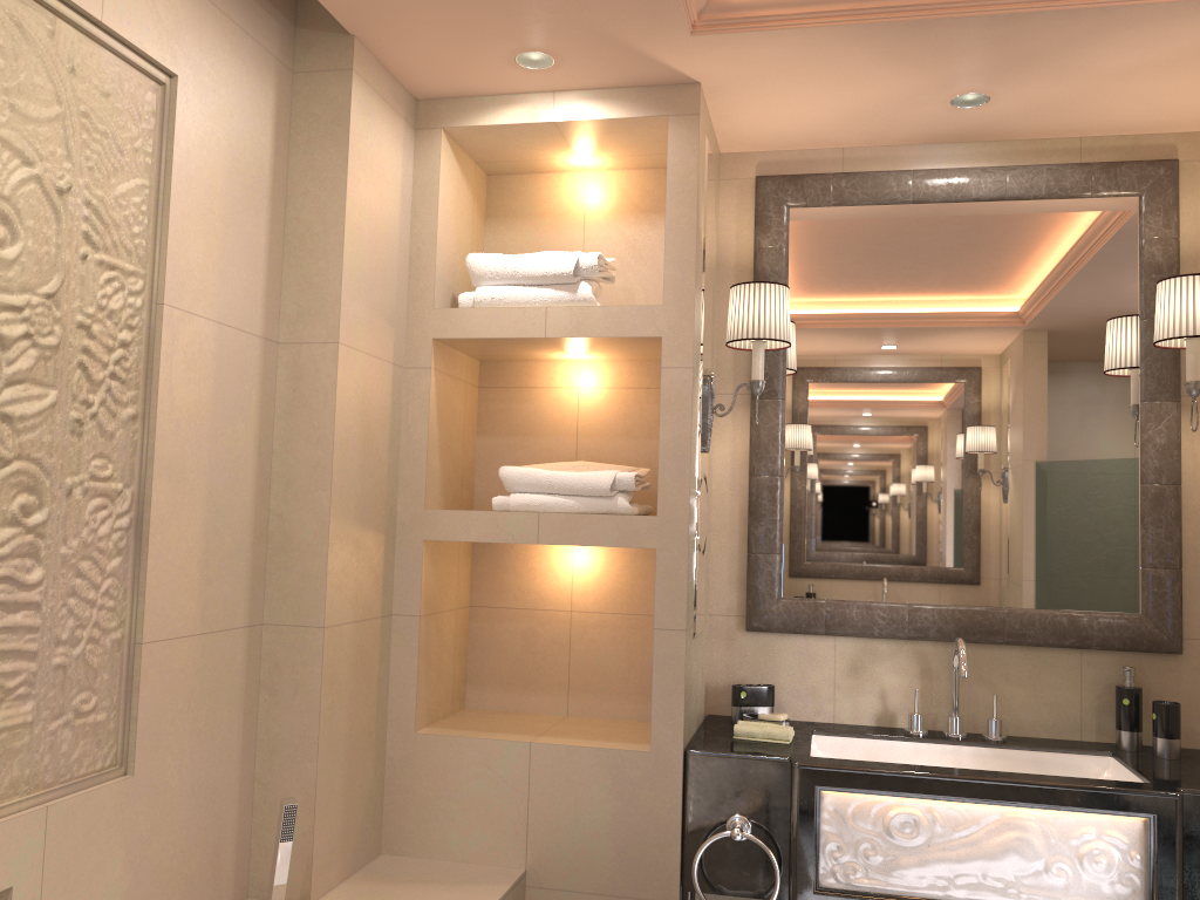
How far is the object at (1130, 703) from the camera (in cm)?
266.8
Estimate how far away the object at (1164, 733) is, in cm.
258.4
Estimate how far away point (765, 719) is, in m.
2.736
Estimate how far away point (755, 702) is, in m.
2.834
